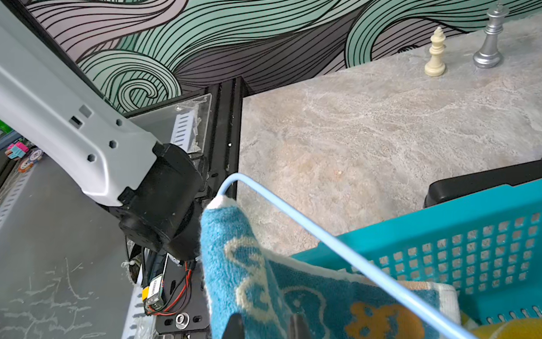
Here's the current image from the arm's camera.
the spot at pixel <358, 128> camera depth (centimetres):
42.2
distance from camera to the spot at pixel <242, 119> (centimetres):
50.4
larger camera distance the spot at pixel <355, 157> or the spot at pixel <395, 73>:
spot at pixel <395, 73>
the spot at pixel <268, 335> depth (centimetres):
8.5
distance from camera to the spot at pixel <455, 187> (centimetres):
29.7
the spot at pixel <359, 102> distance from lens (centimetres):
44.8
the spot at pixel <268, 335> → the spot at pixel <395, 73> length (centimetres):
45.6
